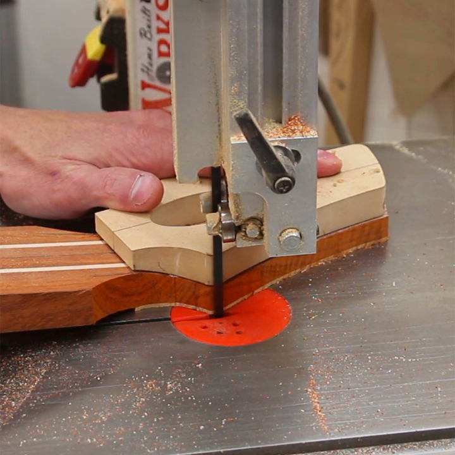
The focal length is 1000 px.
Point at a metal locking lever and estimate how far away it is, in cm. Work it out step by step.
Pixel: (269, 155)
Edge pixels: (239, 111), (292, 188)
Apparent size = sqrt((292 - 239)^2 + (188 - 111)^2) = 93 px
Physical size: about 5.3 cm
Distance from the camera = focal length * physical size / apparent size = 1000 * 5.3 / 93 = 57.0 cm
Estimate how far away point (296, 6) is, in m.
0.569
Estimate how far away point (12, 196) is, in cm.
78.6
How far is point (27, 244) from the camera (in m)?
0.702
